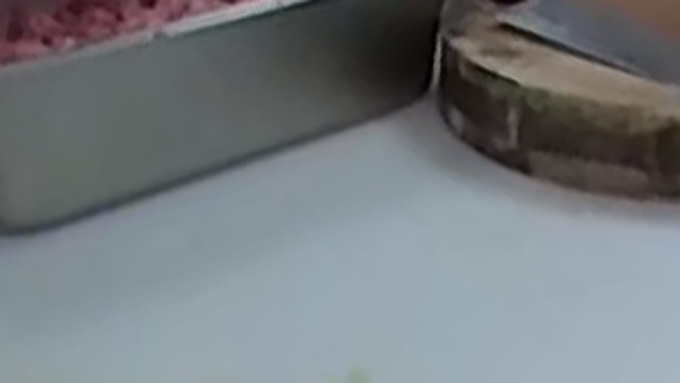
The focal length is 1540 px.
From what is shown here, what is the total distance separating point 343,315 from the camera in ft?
3.411

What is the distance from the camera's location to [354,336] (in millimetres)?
1022

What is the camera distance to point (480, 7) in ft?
4.465

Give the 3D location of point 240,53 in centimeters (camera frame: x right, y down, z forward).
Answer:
(-7.9, -11.0, 123.0)

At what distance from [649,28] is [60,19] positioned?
526mm

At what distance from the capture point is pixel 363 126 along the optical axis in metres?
1.318

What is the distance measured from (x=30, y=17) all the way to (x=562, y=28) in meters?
0.475

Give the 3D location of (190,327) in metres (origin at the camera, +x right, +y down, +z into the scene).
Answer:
(-0.102, 0.092, 1.044)

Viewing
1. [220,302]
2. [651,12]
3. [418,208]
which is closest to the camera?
[220,302]

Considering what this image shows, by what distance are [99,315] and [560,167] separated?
0.385 metres

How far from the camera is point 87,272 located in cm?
110.2

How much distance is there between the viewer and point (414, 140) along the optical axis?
1.292m

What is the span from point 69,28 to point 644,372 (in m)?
0.675

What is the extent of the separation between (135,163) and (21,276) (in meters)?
0.152

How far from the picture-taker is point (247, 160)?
125.8 cm

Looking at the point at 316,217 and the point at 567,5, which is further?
the point at 567,5

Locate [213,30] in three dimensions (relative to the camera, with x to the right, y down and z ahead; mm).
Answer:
(-99, -126, 1211)

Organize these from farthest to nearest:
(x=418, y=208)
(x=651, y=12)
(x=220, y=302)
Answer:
(x=651, y=12), (x=418, y=208), (x=220, y=302)

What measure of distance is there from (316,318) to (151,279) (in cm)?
13.1

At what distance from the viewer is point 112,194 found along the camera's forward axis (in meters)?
1.204

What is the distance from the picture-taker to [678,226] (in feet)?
3.827

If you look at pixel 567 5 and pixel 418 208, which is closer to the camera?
pixel 418 208

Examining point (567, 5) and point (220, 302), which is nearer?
point (220, 302)
